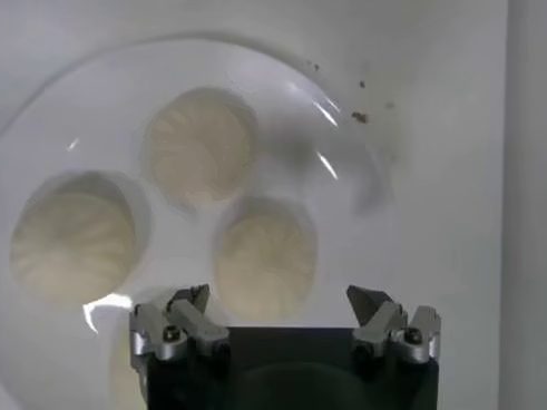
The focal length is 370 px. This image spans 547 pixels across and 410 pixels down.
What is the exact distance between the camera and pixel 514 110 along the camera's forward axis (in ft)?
1.18

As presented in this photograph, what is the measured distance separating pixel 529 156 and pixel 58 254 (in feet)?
1.32

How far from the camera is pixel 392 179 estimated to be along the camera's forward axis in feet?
1.10

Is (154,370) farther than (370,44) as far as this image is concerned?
No

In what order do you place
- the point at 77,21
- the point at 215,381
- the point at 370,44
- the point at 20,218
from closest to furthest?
the point at 215,381
the point at 20,218
the point at 77,21
the point at 370,44

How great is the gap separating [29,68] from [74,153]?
0.249 feet

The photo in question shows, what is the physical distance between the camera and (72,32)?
28.3cm

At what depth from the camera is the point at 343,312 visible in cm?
31.2

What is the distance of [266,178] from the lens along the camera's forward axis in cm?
30.5

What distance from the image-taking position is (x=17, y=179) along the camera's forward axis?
25.3 cm

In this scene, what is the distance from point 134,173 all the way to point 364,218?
0.19 m

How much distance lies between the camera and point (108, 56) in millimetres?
264

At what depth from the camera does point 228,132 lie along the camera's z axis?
11.72 inches

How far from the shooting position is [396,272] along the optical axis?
327 mm

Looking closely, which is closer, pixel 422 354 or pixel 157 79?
pixel 422 354

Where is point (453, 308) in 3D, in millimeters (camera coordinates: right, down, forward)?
(164, 94, 338)

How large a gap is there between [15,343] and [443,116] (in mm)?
398

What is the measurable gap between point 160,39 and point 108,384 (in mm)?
272

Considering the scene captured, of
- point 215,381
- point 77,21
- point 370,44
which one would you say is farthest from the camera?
point 370,44

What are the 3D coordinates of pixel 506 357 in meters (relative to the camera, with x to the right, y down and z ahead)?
(0.216, 0.141, 0.345)

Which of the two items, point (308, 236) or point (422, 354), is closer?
point (422, 354)

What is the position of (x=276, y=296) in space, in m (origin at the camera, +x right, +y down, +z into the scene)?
(0.002, 0.075, 0.302)

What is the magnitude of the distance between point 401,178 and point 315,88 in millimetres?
114
